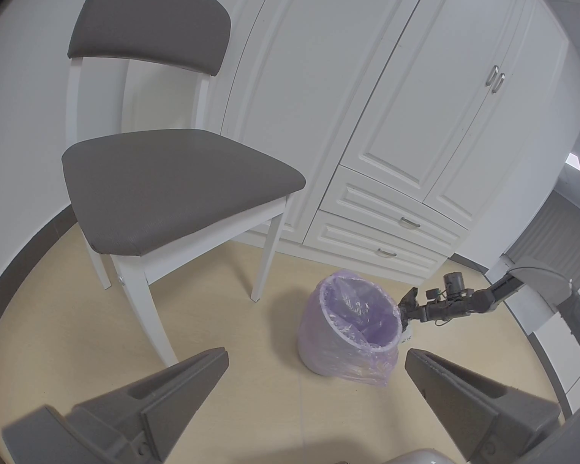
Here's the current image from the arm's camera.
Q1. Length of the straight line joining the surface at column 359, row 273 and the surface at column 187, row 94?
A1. 101.9 centimeters.

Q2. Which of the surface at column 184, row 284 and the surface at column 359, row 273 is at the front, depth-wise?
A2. The surface at column 184, row 284.

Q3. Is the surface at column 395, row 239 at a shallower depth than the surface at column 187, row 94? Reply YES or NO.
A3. NO.

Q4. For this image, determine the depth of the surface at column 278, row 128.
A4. 59.4 centimeters.

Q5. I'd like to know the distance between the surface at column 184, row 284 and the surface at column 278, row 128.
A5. 58.1 centimeters.

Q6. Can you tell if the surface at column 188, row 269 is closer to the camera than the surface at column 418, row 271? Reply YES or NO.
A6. YES.

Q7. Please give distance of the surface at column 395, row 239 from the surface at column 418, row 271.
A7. 32.0 centimeters.

